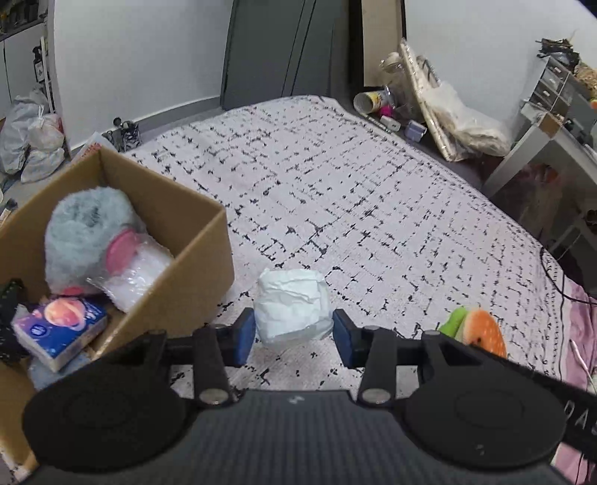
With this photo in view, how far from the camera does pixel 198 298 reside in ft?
0.555

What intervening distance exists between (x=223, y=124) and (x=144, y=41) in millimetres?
1016

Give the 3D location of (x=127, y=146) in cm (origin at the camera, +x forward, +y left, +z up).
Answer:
(95.6, 70.9, 43.1)

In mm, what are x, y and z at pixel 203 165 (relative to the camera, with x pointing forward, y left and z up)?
(334, 119, 108)

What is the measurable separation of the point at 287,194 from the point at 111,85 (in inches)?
46.31

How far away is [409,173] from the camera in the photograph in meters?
0.425

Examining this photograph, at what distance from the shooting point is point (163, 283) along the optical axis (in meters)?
0.127

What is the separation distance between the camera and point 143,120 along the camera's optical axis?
1118mm

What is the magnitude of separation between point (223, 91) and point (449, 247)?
5.127 feet

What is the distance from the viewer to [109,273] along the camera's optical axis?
0.173 metres

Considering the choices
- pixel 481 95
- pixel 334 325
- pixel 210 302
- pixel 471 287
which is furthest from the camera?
pixel 481 95

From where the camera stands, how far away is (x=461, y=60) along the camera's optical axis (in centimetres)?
64.3

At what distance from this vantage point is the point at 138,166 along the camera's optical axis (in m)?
0.182

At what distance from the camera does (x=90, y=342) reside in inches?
6.68

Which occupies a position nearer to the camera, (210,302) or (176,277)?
(176,277)

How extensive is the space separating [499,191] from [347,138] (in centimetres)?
49.2

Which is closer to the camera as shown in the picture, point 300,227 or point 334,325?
point 334,325

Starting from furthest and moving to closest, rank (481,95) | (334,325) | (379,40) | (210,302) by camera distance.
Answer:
1. (481,95)
2. (379,40)
3. (210,302)
4. (334,325)

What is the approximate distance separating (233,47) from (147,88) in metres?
0.521

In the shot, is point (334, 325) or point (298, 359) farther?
point (298, 359)

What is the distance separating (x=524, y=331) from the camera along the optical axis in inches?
9.77

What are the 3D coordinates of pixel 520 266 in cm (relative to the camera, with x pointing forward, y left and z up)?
(32.3, -34.7, -2.8)

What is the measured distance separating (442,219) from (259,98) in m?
1.254
